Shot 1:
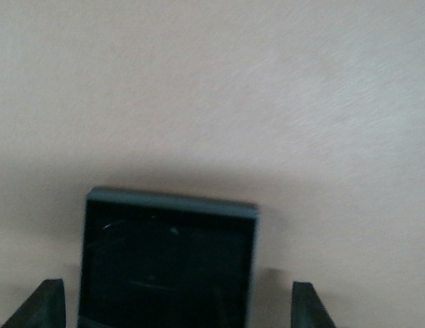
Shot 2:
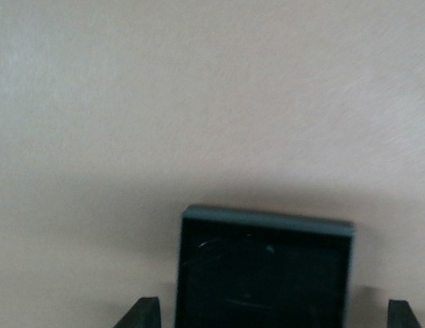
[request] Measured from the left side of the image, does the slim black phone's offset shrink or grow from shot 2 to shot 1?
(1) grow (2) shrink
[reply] 2
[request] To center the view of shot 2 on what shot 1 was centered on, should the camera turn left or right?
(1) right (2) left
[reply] 1
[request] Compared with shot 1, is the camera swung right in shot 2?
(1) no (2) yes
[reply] 1
